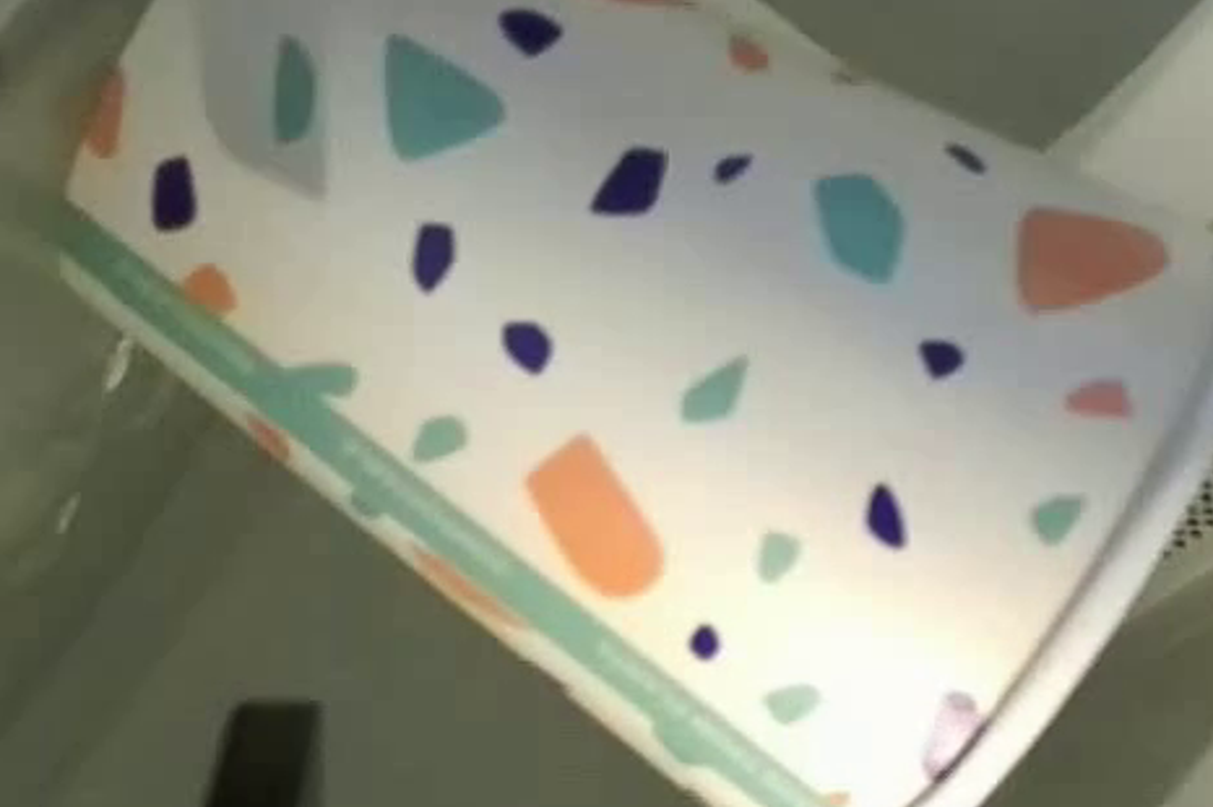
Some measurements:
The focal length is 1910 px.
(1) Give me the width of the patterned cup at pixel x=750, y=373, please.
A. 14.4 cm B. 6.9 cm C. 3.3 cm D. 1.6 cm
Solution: B
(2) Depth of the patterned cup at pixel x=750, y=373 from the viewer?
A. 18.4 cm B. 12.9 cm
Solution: A
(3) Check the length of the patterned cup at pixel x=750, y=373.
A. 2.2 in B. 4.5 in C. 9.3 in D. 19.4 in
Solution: B
